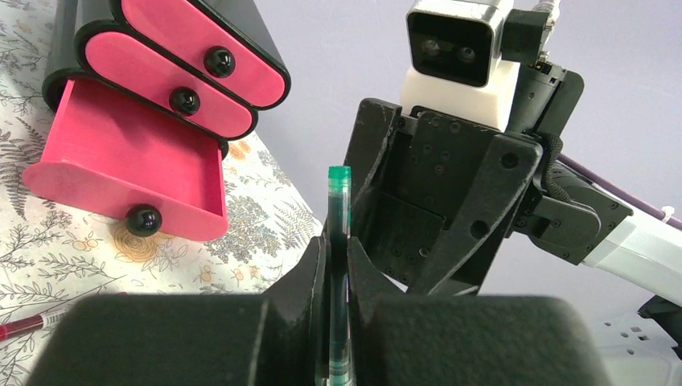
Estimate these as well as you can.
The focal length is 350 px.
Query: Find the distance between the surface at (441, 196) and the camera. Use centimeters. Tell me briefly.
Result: Along the camera's viewing axis, the surface at (441, 196) is 18.2 cm out.
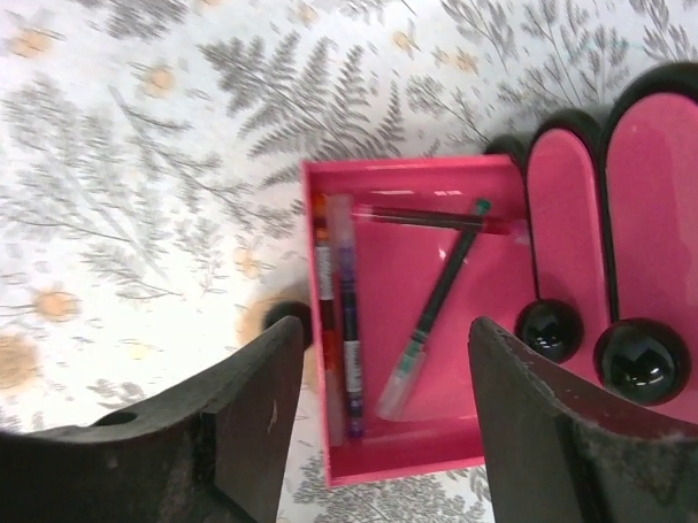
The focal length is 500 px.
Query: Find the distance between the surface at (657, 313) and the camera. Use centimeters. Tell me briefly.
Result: Along the camera's viewing axis, the surface at (657, 313) is 16.9 cm out.
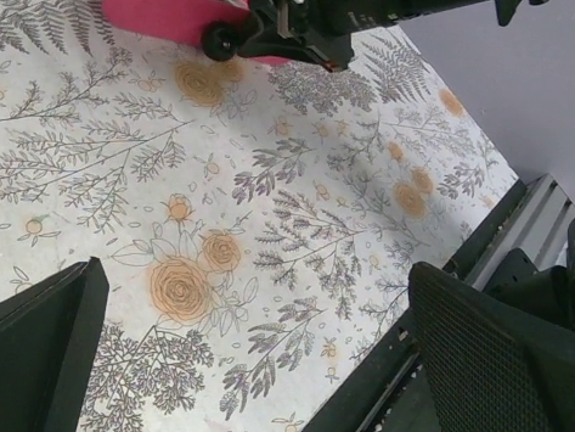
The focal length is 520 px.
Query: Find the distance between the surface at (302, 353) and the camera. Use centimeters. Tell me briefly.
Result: Along the camera's viewing axis, the surface at (302, 353) is 33.6 cm out.
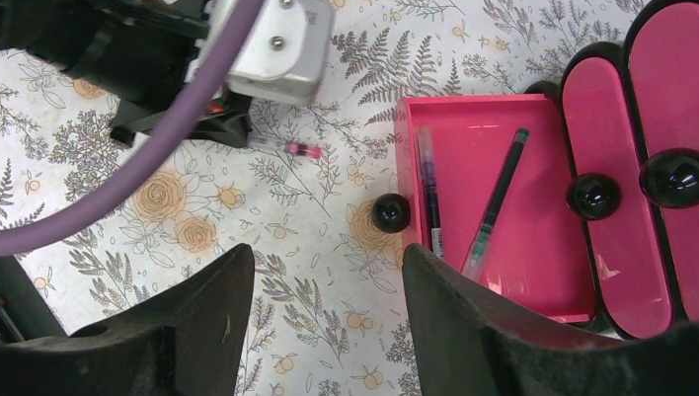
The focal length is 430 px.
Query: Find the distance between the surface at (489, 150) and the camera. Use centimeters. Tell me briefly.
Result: Along the camera's viewing axis, the surface at (489, 150) is 35.8 cm out.
